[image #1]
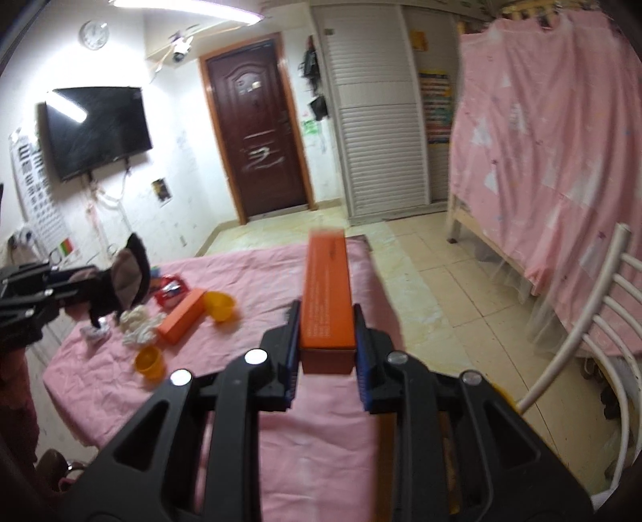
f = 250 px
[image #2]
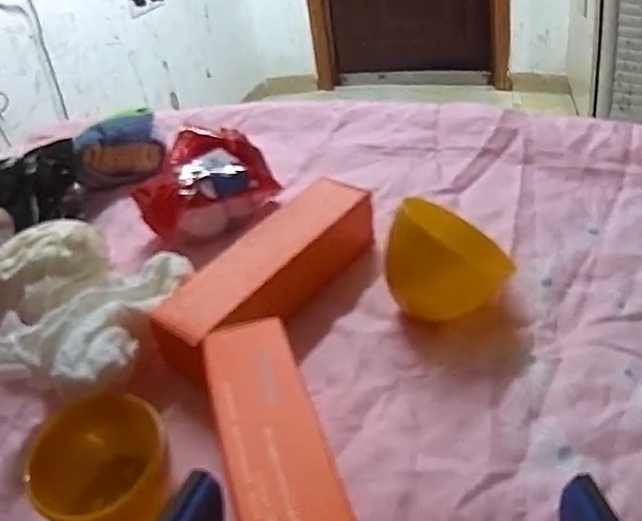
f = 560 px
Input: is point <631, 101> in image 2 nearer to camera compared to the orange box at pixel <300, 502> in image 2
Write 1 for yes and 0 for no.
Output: 0
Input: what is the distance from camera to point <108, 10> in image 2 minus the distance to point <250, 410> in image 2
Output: 1.43m.
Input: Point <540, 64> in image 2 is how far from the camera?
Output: 2.31m.
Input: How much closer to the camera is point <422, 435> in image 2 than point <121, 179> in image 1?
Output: 1.03m.
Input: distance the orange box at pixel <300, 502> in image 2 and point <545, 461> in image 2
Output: 0.07m.
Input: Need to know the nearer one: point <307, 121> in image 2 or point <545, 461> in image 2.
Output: Point <545, 461> in image 2.
